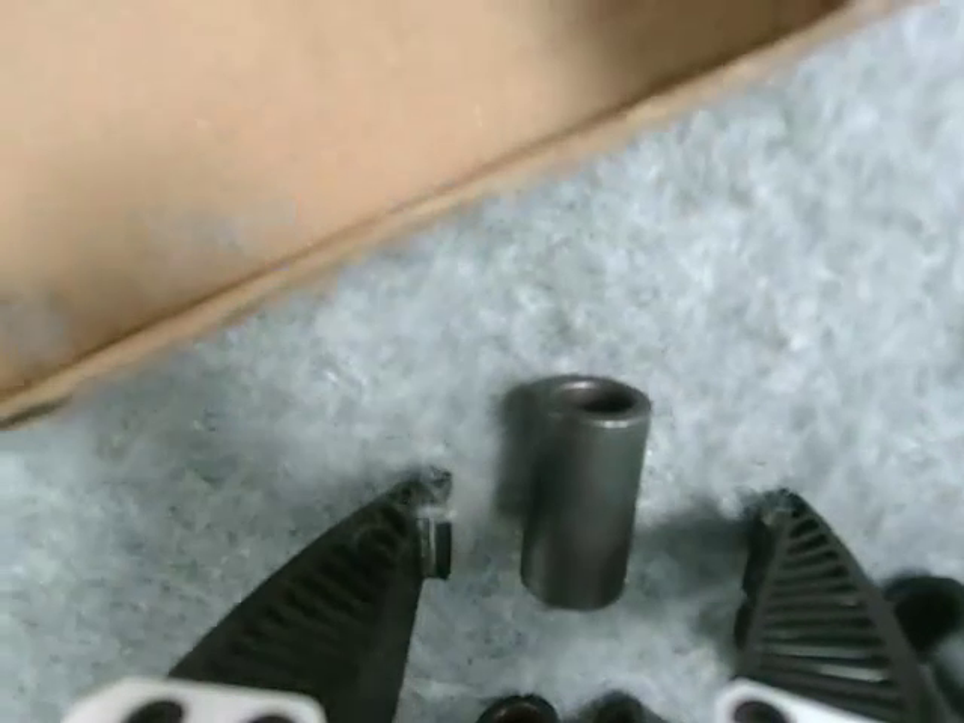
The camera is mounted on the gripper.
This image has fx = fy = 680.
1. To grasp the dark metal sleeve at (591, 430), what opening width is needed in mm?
16 mm.
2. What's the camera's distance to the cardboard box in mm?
100 mm.
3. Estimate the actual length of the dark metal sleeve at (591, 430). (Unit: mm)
37 mm.
